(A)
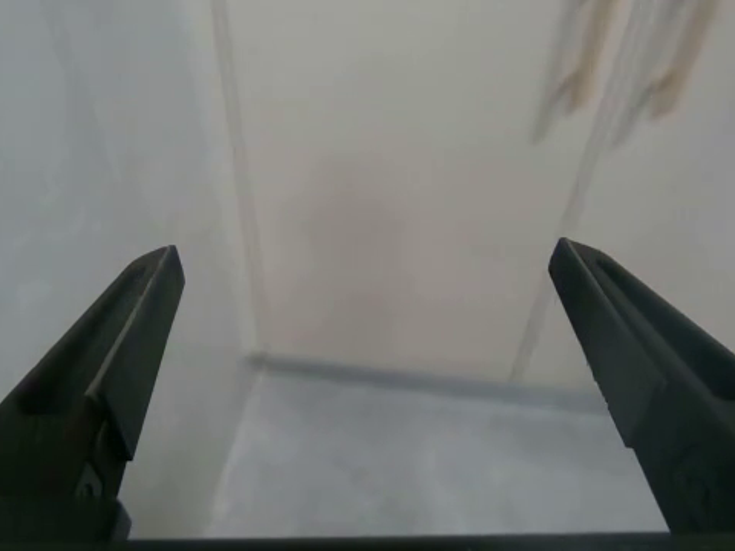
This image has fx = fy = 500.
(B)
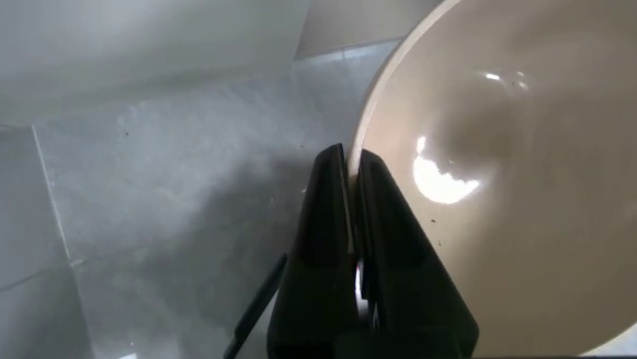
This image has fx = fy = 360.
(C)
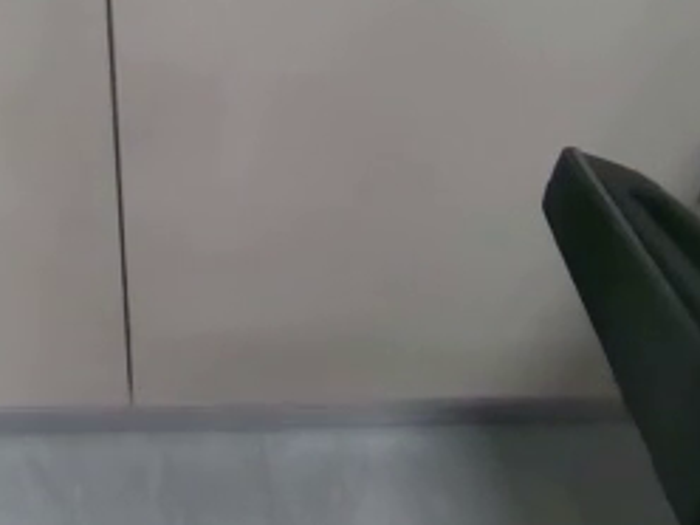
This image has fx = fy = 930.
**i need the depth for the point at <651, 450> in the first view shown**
approximately 0.095 meters

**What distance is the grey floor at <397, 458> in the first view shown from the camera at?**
approximately 0.794 meters

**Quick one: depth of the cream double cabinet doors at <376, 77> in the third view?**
approximately 0.570 meters

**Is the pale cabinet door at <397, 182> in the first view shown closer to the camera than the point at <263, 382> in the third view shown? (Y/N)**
Y

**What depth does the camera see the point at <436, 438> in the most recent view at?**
approximately 0.903 meters

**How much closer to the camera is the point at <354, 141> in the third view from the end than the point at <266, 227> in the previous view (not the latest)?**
0.103 meters

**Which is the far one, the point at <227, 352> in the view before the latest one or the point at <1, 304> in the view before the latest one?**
the point at <227, 352> in the view before the latest one

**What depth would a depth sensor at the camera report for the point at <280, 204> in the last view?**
approximately 0.625 meters

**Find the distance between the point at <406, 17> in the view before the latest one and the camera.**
approximately 0.560 meters

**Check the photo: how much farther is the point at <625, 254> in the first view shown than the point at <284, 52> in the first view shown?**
approximately 0.130 meters

